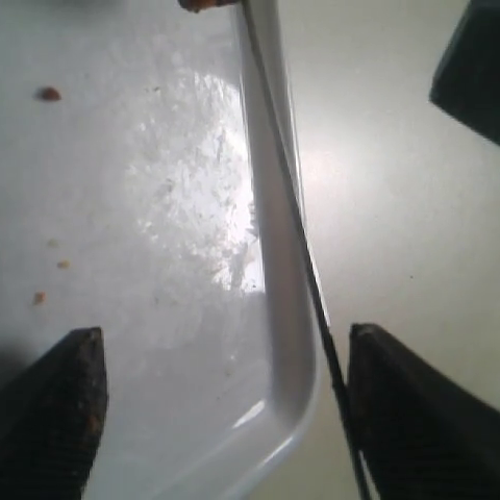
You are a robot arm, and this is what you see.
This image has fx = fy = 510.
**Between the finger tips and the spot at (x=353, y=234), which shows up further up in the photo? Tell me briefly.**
The spot at (x=353, y=234) is further up in the photo.

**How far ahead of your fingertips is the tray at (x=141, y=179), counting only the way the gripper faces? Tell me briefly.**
About 41 millimetres.

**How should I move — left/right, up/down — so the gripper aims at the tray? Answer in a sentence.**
Translate 25 millimetres to the left and 33 millimetres up.

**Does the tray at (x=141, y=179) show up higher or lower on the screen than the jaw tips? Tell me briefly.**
In the picture, the tray at (x=141, y=179) appears higher than the jaw tips.

